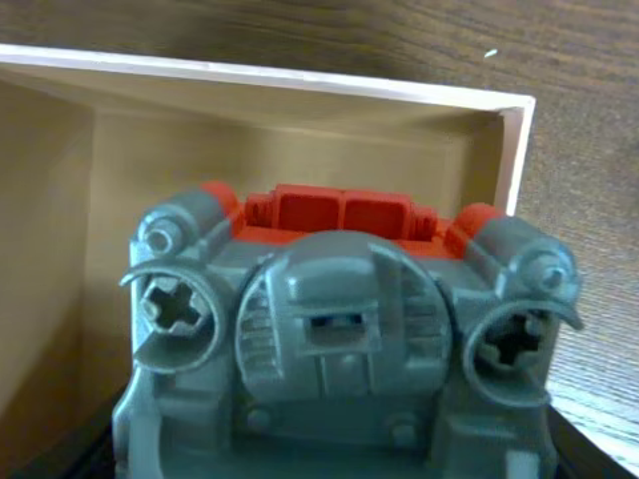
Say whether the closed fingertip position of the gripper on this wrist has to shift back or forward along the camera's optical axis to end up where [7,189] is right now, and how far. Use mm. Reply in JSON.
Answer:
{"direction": "forward", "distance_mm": 74}

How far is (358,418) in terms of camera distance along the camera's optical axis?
0.071m

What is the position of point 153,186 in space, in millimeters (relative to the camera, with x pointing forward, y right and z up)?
(220, -86, 27)

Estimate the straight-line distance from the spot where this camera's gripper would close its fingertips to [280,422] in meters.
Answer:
0.024

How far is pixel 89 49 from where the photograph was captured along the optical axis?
0.719 feet

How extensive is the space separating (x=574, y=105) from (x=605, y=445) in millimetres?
162

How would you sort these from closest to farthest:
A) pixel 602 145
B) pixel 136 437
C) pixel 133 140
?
1. pixel 136 437
2. pixel 602 145
3. pixel 133 140

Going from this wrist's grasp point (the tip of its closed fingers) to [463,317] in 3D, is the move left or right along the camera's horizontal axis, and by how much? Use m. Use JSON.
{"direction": "right", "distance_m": 0.027}

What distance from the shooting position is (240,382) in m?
0.071

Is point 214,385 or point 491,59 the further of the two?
point 491,59

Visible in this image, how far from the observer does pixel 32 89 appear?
0.568 ft

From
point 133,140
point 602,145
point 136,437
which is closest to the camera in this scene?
point 136,437

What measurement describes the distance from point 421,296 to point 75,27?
241 millimetres

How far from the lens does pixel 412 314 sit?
2.63 inches

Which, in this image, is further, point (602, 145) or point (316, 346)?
point (602, 145)

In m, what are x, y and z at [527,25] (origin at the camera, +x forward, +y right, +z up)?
(0.196, 0.093, 0.096)

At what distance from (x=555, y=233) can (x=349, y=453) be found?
0.174 metres

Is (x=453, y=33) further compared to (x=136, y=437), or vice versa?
(x=453, y=33)

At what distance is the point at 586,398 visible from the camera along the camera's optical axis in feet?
0.694

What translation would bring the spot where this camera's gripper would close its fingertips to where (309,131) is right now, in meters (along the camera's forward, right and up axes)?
(0.112, 0.000, 0.086)

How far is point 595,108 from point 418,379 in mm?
186

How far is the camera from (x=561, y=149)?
0.200 m

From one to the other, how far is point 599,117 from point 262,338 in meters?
0.199

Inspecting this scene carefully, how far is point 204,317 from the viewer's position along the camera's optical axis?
0.069 meters

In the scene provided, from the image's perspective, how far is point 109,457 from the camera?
6.0 centimetres

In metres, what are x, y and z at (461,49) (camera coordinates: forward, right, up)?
(0.200, 0.065, 0.087)

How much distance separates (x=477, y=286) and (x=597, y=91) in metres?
0.177
